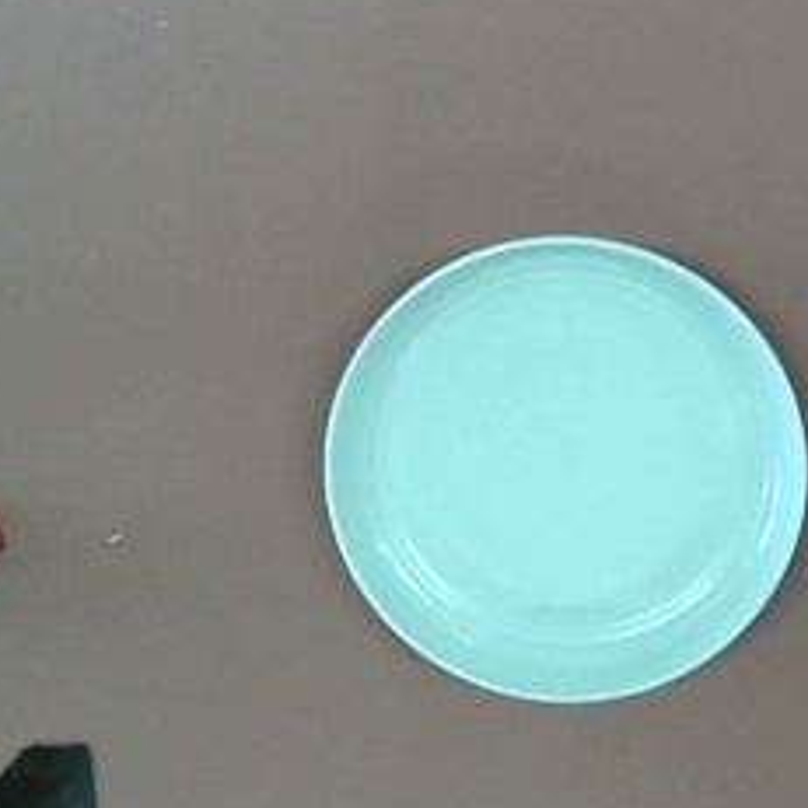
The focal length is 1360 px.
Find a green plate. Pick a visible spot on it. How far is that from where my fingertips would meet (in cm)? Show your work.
Where the fingertips would meet: at (506, 785), depth ≈ 16.4 cm
Green plate: at (564, 466), depth ≈ 57.4 cm
Ahead = object depth − fingertip depth = 57.4 − 16.4 = 41.0 cm
Right of the fingertips ≈ -0.2 cm
Down from the fingertips ≈ 1.4 cm
Distance = √(ahead² + right² + down²) = √(41.0² + (-0.2)² + 1.4²) = 41.0 cm
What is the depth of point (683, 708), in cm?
59.4
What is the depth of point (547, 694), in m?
0.57
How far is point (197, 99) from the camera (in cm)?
55.9
